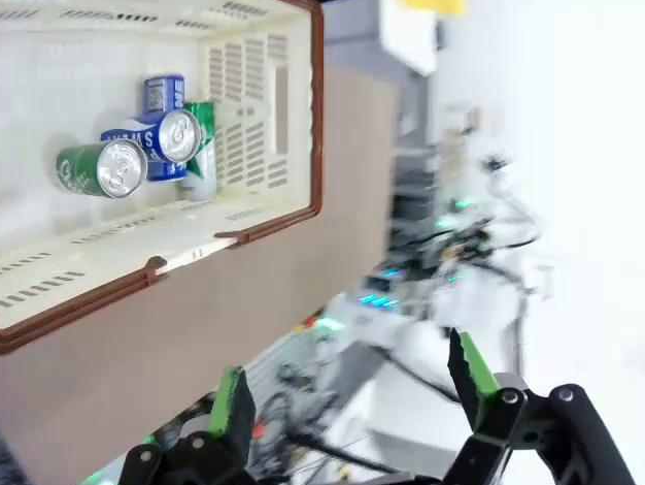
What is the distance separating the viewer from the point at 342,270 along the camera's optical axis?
1.027m

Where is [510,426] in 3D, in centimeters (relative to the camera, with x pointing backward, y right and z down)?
(-7.9, 4.8, 4.7)

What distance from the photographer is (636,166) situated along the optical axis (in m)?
3.143

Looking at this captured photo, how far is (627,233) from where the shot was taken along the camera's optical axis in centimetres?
338.2

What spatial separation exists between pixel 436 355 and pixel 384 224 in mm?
464

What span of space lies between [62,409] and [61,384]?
37mm

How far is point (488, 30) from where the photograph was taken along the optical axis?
3.572 metres

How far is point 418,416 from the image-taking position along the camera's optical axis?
361.9 cm

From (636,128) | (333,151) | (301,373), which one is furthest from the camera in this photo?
(636,128)

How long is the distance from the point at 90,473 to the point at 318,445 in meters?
0.606

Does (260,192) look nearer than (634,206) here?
Yes

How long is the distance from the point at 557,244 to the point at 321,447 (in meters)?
4.150

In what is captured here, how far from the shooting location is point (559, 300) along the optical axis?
3.992 m

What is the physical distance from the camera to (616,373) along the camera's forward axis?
3520mm

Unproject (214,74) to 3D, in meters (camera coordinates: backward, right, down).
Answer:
(-0.468, -0.148, -0.231)

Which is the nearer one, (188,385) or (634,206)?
(188,385)

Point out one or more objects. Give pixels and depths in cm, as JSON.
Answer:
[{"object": "cream Shopping basket", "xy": [271, 101], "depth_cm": 43.0}, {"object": "blue can", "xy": [158, 136], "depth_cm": 31.4}, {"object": "green can", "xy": [98, 169], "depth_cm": 26.6}]

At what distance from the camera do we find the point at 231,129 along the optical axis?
474 millimetres
